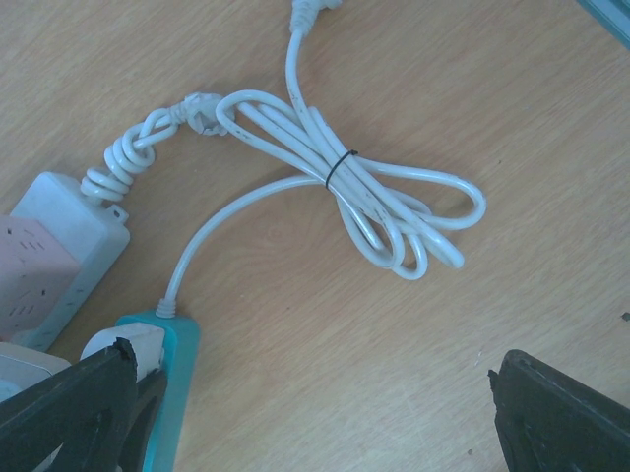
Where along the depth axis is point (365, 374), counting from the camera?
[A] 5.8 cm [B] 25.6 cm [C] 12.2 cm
B
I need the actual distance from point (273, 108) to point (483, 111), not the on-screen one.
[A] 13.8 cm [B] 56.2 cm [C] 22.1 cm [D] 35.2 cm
A
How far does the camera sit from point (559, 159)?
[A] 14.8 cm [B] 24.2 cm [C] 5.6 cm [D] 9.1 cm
B
